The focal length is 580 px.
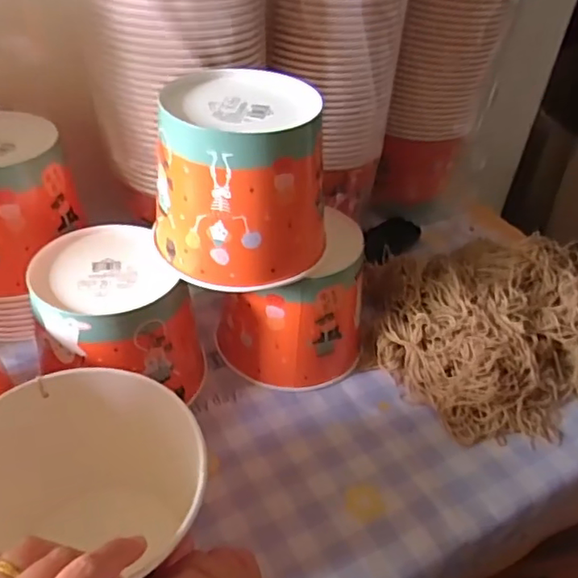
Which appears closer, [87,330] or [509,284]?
[87,330]

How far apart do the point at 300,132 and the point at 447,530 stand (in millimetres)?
350

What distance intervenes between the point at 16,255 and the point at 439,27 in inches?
21.09

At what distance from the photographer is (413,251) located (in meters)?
0.81

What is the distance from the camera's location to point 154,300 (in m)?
0.49

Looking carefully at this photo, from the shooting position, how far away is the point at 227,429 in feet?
1.81

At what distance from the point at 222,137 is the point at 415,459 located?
1.103 feet

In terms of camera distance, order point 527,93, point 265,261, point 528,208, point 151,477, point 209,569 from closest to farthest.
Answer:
point 209,569, point 151,477, point 265,261, point 527,93, point 528,208

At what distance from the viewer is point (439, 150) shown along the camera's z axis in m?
0.81

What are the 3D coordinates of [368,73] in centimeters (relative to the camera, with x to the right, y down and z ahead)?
(8.3, -22.4, 61.6)

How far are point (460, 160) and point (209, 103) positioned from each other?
446 millimetres

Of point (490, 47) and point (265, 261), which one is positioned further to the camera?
point (490, 47)

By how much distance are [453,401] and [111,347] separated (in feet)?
1.04

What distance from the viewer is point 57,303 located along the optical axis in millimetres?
490

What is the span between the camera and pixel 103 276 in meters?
0.53

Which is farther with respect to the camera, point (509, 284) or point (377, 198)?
point (377, 198)

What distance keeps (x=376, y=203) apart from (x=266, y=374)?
339 mm

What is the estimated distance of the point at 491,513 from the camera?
50.2cm

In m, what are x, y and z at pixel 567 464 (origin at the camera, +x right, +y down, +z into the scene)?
(0.267, 0.169, 0.551)

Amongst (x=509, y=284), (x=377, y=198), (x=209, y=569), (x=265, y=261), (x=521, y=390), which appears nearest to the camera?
(x=209, y=569)

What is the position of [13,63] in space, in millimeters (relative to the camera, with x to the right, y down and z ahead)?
(-352, -288, 763)

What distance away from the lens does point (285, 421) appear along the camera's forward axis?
0.56 metres

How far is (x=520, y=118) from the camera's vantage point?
1.16 metres
